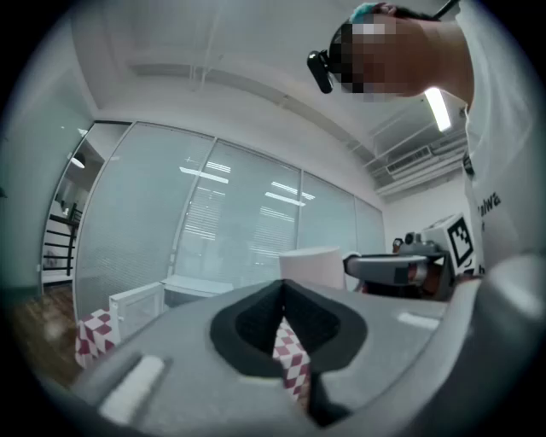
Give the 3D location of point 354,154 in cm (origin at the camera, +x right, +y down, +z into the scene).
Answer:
(166.0, -133.5, 226.6)

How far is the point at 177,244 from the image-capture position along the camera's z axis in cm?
86.7

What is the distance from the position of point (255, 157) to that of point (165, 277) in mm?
1428

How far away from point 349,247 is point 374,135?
6.343 feet

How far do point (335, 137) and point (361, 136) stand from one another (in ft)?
1.601

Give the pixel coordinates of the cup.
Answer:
(311, 264)

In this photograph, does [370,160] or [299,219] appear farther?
[370,160]

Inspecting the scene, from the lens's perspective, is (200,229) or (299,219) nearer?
(200,229)

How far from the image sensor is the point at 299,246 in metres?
1.294

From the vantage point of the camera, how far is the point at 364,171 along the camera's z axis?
227.9 centimetres

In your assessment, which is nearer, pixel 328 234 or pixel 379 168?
pixel 328 234

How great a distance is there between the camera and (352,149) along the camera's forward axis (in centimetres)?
209.8

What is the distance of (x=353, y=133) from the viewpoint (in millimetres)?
1743

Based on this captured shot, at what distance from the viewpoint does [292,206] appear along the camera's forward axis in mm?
1374

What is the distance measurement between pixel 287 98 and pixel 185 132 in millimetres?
1512

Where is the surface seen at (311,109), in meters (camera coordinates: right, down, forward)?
(0.598, -1.750, 1.668)

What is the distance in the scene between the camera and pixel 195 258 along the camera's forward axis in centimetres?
92.1

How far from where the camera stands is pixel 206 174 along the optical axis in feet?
3.583
